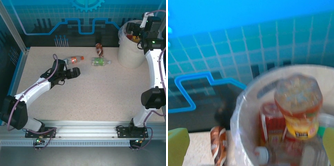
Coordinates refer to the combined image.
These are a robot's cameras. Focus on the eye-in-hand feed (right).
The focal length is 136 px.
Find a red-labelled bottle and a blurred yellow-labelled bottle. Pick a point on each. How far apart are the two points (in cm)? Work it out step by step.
Red-labelled bottle: pixel (272, 129), depth ~ 30.7 cm
Blurred yellow-labelled bottle: pixel (298, 110), depth ~ 17.2 cm
Difference in the image plane ~ 7.1 cm
Depth difference = 30.7 - 17.2 = 13.5 cm
Straight-line distance = sqrt(difference in the image plane**2 + depth difference**2) = sqrt(7.1**2 + 13.5**2) = 15.3 cm
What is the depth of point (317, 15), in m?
0.277
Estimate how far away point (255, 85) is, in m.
0.293
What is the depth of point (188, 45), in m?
0.321
